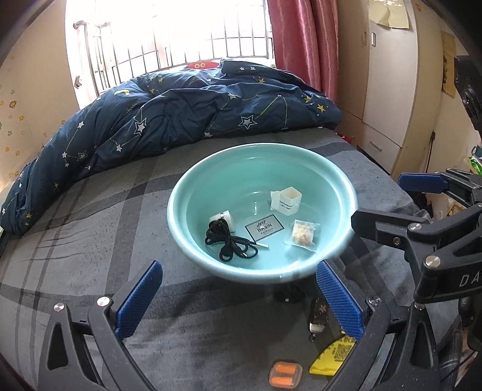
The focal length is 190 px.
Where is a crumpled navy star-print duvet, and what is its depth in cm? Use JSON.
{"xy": [181, 114], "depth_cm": 51.6}
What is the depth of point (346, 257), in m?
0.252
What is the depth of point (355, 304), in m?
0.063
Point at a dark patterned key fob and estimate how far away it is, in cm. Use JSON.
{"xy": [318, 316], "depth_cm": 19.0}
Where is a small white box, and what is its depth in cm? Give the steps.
Pixel: (286, 200)
Opposite edges: (270, 201), (300, 201)
Span in pixels = 300 − 270 = 30 px
Physical span ≈ 5.5 cm
Depth = focal length × physical span ÷ span in pixels = 190 × 5.5 ÷ 30 = 34.8 cm
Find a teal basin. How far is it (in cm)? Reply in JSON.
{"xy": [187, 192], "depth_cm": 28.9}
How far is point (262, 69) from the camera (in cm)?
56.1
